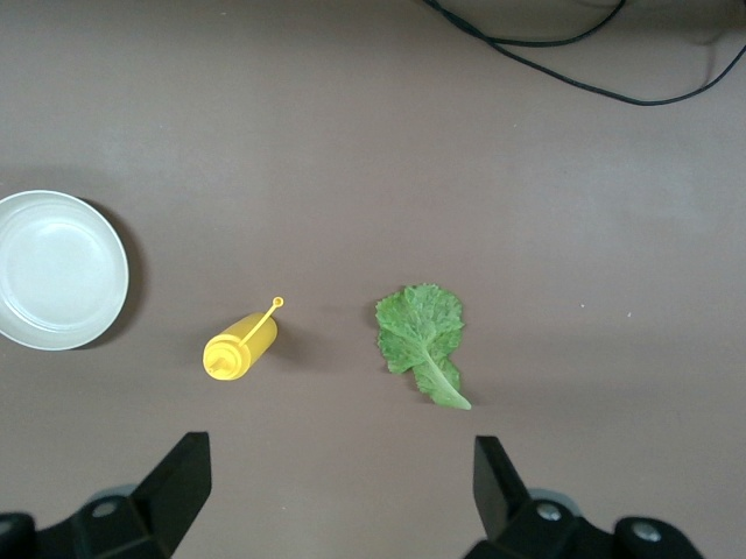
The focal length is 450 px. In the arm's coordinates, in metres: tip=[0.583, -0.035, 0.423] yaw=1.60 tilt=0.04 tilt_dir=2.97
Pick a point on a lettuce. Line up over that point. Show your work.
Lettuce: at (422, 340)
Where the gripper would land: (362, 301)
Error right in the image: about 0.076 m
Error up in the image: about -0.048 m
Image right, in the arm's axes = (cos(yaw), sin(yaw)) = (cos(1.60), sin(1.60)) = (-0.029, 1.000)
Image up, in the arm's axes = (-sin(yaw), cos(yaw)) = (-1.000, -0.029)
Move = error right * image right + error up * image up = 0.076 * (-0.029, 1.000) + (-0.048) * (-1.000, -0.029) = (0.046, 0.077) m
Target = tip + move = (0.583, -0.035) + (0.046, 0.077) = (0.629, 0.042) m
Length of the move = sqrt(0.046^2 + 0.077^2) = 0.090 m
Lined up before the move (within 0.02 m)? 0.090 >= 0.02, so no
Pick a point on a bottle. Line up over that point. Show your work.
Bottle: at (239, 345)
Where the gripper would land: (362, 301)
Error right in the image: about -0.119 m
Error up in the image: about -0.025 m
Image right, in the arm's axes = (cos(yaw), sin(yaw)) = (cos(1.60), sin(1.60)) = (-0.029, 1.000)
Image up, in the arm's axes = (-sin(yaw), cos(yaw)) = (-1.000, -0.029)
Move = error right * image right + error up * image up = -0.119 * (-0.029, 1.000) + (-0.025) * (-1.000, -0.029) = (0.028, -0.118) m
Target = tip + move = (0.583, -0.035) + (0.028, -0.118) = (0.611, -0.153) m
Length of the move = sqrt(0.028^2 + (-0.118)^2) = 0.121 m
Lined up before the move (within 0.02 m)? 0.121 >= 0.02, so no
